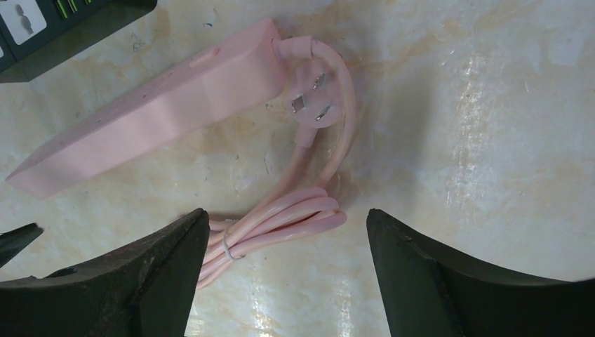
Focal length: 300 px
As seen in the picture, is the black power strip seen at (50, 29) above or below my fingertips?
Above

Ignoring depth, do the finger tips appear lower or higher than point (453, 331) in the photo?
Higher

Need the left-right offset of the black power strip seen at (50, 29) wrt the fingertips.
Left by 5.8 inches

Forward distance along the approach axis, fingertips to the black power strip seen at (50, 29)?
Around 4.1 inches

